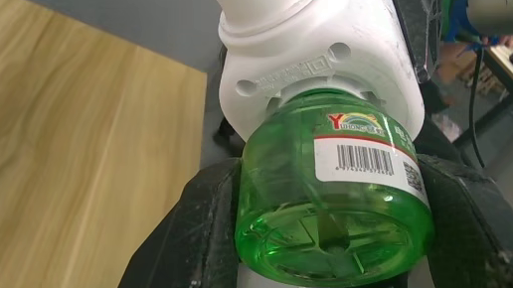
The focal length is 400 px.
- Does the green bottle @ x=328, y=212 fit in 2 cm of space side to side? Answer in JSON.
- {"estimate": false}
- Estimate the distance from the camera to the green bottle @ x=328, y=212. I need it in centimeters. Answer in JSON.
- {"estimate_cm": 7.1}
